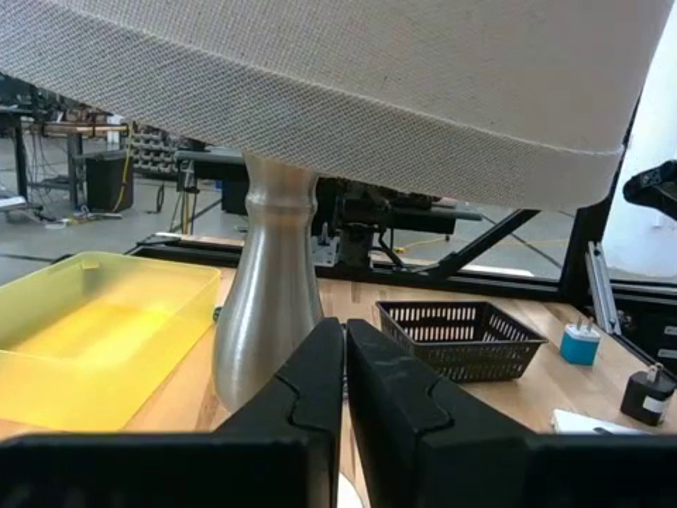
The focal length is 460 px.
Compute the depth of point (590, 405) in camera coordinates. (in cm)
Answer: It's roughly 45.3 cm from the lens.
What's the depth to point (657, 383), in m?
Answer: About 0.443 m.
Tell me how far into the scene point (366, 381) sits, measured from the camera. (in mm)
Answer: 83 mm.
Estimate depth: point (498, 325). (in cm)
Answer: Point (498, 325) sits about 53.7 cm away.
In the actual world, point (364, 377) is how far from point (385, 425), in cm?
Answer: About 1.2 cm.
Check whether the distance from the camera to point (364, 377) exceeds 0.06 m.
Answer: Yes.
